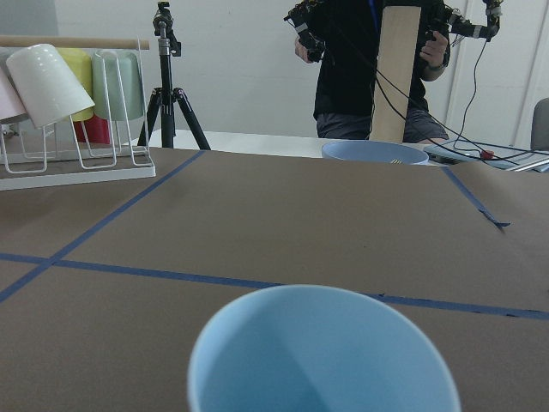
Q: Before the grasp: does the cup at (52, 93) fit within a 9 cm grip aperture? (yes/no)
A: yes
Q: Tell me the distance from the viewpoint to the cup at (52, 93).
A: 45.7 cm
